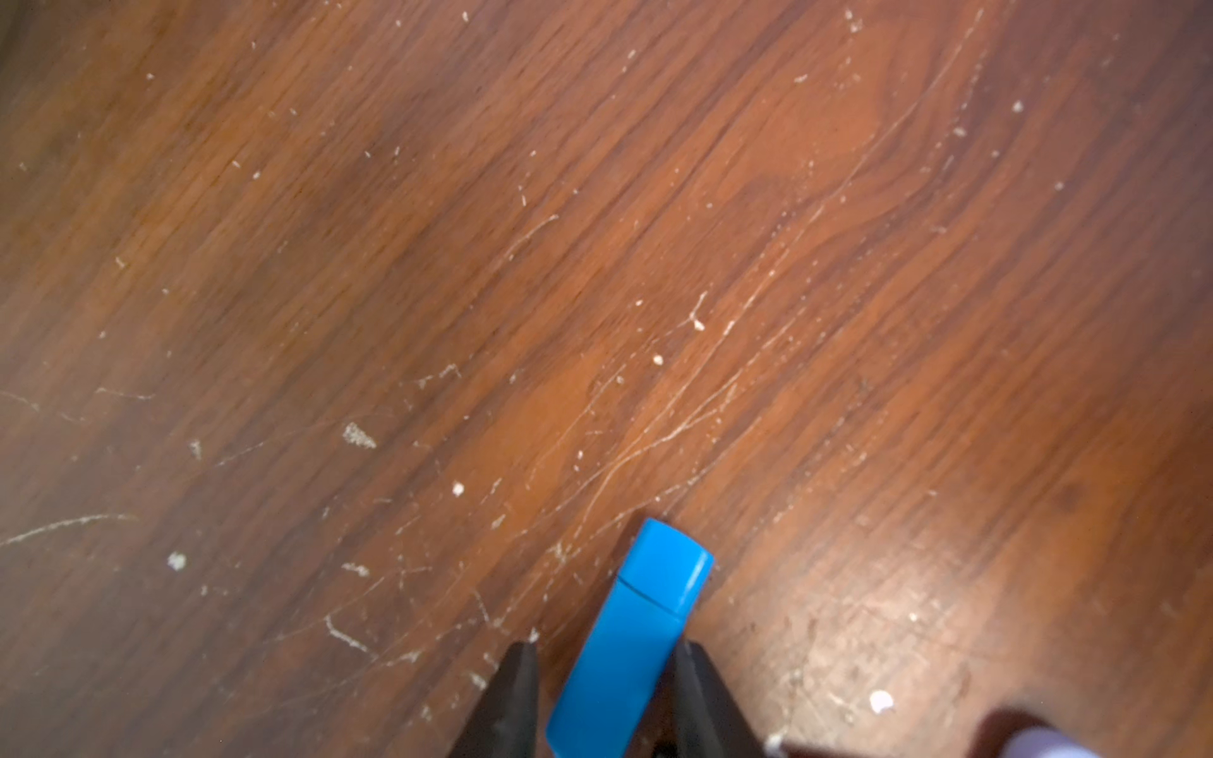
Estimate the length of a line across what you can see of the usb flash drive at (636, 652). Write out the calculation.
Real size ≈ 1.7 cm
Edges: (591, 631), (665, 666)
Apparent size = √((665 - 591)² + (666 - 631)²) = 82 px
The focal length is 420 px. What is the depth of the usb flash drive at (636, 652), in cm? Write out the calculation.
Depth = focal length × real size / apparent size = 420 × 1.7 / 82 = 8.7 cm
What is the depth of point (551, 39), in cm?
11.8
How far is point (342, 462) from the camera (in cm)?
11.0
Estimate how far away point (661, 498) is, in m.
0.102
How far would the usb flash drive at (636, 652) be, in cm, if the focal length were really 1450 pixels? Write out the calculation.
Depth = focal length × real size / apparent size = 1450 × 1.7 / 82 = 30.1 cm
